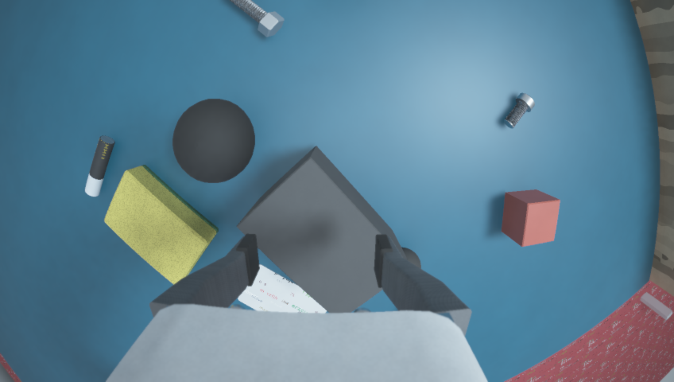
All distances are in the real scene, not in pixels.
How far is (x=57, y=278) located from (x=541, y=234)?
2.021 ft

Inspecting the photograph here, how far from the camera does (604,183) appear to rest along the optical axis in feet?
0.884

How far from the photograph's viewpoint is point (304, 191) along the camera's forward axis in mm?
188

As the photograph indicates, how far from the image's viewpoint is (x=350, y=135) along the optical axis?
9.99 inches

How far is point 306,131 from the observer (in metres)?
0.252

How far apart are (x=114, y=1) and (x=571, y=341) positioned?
0.767 m

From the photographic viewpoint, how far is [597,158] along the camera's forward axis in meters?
0.262

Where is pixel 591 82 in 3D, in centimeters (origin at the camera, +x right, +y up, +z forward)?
(29.3, 12.5, 23.9)

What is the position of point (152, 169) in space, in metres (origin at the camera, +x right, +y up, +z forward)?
(-0.183, 0.021, 0.257)

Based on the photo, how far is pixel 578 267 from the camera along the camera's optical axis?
0.975ft

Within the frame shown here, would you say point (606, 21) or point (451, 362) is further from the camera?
point (606, 21)

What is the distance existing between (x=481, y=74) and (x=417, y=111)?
0.074m

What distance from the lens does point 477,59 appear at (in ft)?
0.778

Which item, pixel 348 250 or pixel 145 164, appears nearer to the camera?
pixel 348 250

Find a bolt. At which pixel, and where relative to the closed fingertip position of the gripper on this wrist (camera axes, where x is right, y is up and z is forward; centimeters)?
(264, 18), offset (-4.8, 17.0, 6.2)

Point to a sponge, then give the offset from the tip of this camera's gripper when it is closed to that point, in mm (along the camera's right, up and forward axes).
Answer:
(159, 224), offset (-149, 1, 87)

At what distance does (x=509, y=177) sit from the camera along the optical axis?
0.871 ft

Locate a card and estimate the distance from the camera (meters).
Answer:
(277,294), 0.290 meters

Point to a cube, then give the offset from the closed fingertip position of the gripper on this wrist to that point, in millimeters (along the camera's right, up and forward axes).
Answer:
(530,216), offset (186, 8, 84)

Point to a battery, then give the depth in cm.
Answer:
(99,165), 23.8 cm

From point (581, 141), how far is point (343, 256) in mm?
296

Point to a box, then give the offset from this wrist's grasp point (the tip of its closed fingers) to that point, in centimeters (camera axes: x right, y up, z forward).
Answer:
[320,233], offset (0.0, 0.3, 4.8)
